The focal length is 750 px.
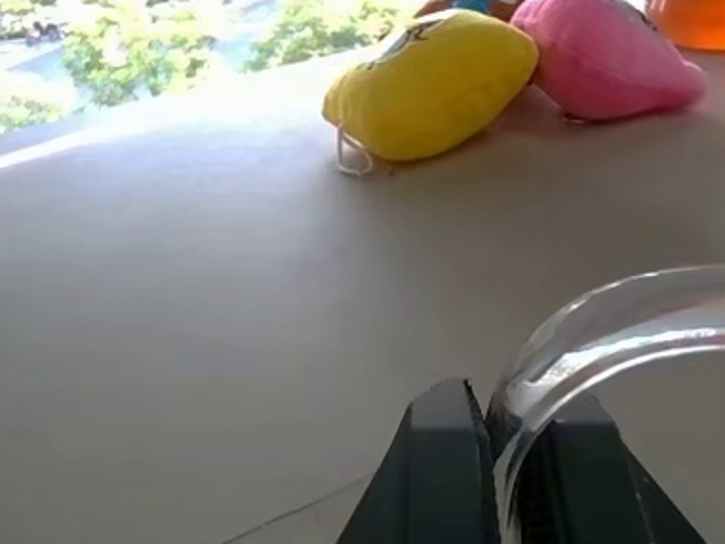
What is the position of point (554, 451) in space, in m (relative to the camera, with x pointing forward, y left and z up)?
(0.074, -0.020, -0.018)

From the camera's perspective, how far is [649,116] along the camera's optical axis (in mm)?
367

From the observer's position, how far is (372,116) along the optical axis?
348 millimetres

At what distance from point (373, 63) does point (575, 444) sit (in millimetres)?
314

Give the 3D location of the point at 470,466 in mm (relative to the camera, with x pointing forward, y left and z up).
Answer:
(73, -11, -19)

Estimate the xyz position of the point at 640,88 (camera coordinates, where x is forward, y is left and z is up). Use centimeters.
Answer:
(36.5, -13.6, 9.0)

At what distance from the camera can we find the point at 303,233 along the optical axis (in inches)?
11.81

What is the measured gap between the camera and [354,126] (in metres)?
0.353

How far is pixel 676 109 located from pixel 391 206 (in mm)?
171

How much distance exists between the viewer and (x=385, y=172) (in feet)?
1.095

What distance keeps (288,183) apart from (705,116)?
20.5 cm

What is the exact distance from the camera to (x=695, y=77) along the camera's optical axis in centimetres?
37.7

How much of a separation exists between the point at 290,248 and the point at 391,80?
109 mm

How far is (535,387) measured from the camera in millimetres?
85

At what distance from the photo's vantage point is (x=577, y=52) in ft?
1.196

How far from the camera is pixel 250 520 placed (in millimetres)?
160

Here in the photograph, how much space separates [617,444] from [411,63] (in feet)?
0.991
